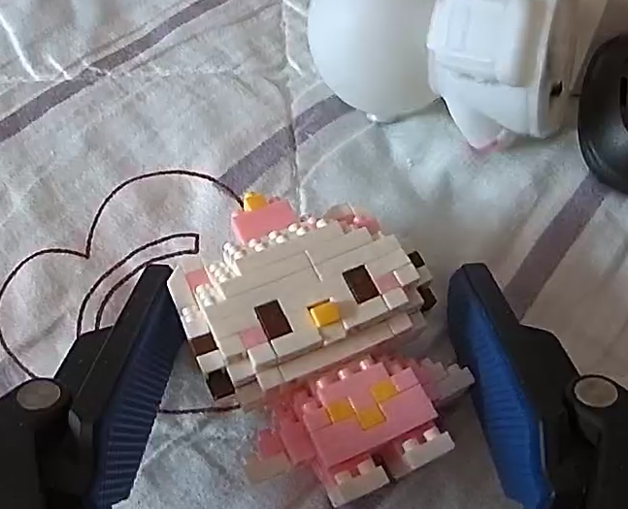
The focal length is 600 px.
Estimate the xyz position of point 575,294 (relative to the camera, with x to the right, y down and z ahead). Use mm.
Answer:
(57, 11, 123)

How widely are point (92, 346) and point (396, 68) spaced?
0.090 meters

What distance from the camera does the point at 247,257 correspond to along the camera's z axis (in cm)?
10.0

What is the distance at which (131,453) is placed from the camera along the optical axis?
0.087 metres

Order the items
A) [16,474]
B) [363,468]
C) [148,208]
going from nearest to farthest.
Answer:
1. [16,474]
2. [363,468]
3. [148,208]

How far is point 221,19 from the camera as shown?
17.2 cm

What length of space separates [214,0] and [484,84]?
101 millimetres

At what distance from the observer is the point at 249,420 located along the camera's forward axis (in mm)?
110

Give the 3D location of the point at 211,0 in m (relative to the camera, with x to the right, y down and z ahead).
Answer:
(-0.034, -0.081, 0.178)

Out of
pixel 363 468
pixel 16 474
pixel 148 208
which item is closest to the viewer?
pixel 16 474

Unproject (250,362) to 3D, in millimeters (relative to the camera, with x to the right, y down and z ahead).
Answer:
(-10, 17, 93)

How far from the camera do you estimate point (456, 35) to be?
4.62 inches

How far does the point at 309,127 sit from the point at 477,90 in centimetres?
4.5

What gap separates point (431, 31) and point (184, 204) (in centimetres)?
6.9

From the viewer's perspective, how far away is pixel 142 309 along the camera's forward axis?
10.2cm

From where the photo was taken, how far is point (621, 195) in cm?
13.6

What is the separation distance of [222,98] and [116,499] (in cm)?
10.8

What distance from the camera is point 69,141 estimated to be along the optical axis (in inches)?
5.72

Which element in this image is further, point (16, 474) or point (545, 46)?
point (545, 46)

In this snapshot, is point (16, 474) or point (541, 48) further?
point (541, 48)

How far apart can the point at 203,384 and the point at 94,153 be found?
6.7 cm

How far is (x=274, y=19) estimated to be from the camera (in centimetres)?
17.3

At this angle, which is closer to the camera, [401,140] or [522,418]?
[522,418]
